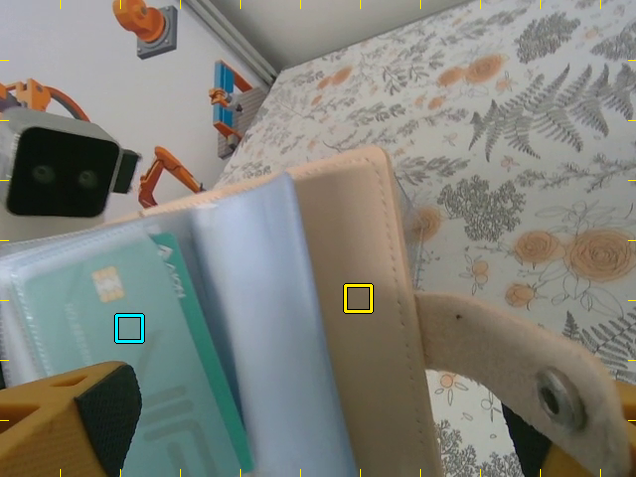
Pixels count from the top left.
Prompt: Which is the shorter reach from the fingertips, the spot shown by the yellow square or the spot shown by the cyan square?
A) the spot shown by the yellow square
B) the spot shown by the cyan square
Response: A

